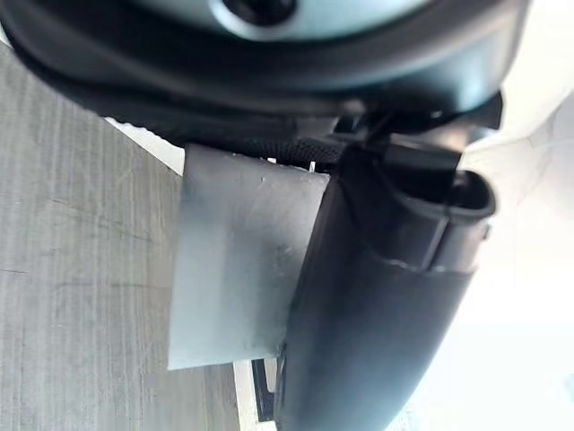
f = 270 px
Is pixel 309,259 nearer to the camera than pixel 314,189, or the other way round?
Pixel 309,259
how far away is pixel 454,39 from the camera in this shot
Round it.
About 4 centimetres
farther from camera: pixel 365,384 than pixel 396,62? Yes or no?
Yes
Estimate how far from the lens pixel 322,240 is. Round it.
About 6 centimetres
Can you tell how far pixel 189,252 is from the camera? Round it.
About 8 centimetres
